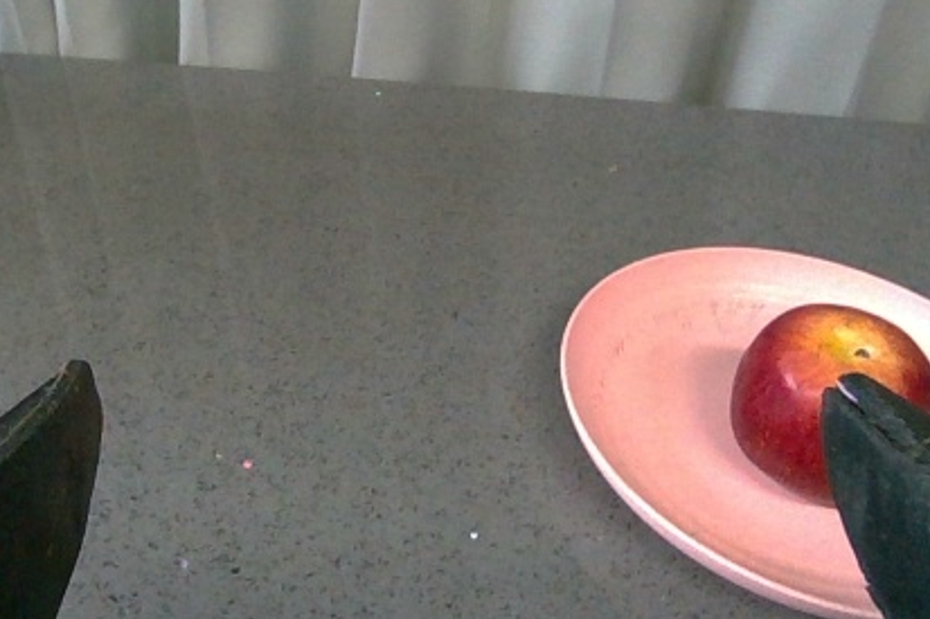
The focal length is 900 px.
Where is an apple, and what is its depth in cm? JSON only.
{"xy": [809, 345], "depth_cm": 37.0}
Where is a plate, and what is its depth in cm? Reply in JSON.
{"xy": [654, 343], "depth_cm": 47.0}
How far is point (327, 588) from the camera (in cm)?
35.1
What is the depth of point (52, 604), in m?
0.091
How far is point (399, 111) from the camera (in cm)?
72.2
